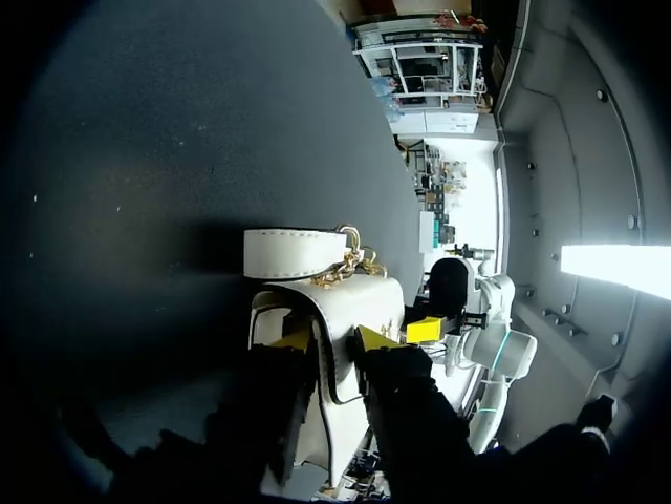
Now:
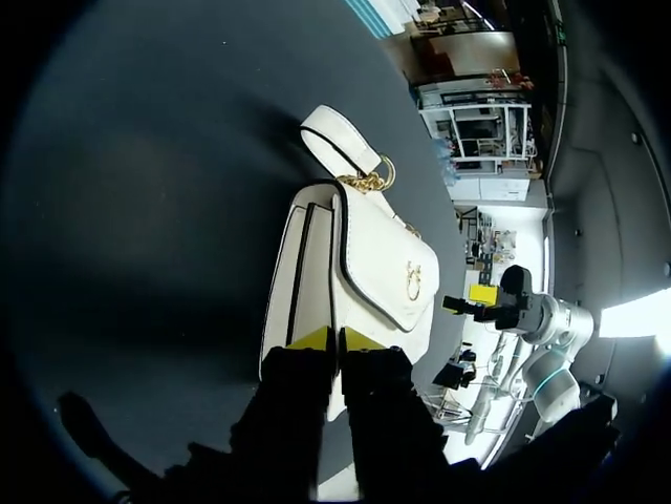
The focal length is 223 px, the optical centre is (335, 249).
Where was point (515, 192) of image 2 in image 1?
[463, 125]
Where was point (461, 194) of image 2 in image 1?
[406, 128]
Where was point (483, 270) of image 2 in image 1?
[435, 201]
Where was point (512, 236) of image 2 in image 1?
[462, 167]
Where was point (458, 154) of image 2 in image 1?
[401, 90]
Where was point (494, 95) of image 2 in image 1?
[441, 34]
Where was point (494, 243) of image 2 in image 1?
[444, 173]
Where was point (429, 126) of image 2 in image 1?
[368, 64]
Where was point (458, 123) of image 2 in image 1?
[401, 61]
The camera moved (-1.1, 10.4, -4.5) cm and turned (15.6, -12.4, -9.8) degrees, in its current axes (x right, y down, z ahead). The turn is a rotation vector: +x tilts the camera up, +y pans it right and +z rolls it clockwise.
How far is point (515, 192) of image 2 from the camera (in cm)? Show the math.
Same point in image 1: (463, 125)
Lens distortion: too large to triangulate
Depth by eye ≈ 338.1 cm
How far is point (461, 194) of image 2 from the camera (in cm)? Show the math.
Same point in image 1: (406, 128)
Lens distortion: too large to triangulate
Depth by eye ≈ 420.8 cm
